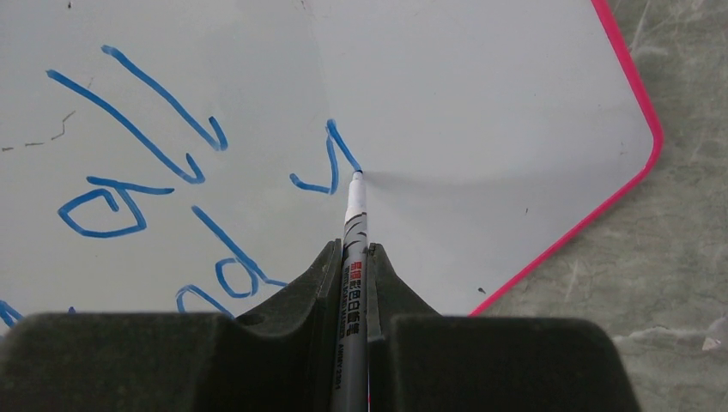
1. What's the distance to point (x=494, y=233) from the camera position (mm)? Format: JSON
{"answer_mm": 232}
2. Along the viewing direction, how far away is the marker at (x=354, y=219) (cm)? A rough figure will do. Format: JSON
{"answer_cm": 15}
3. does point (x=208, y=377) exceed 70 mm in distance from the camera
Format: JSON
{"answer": false}
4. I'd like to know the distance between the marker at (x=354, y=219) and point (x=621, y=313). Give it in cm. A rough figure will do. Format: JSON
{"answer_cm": 21}
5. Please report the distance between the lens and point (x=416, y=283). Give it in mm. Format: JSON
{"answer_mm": 236}
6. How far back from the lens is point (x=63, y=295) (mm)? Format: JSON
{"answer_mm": 202}
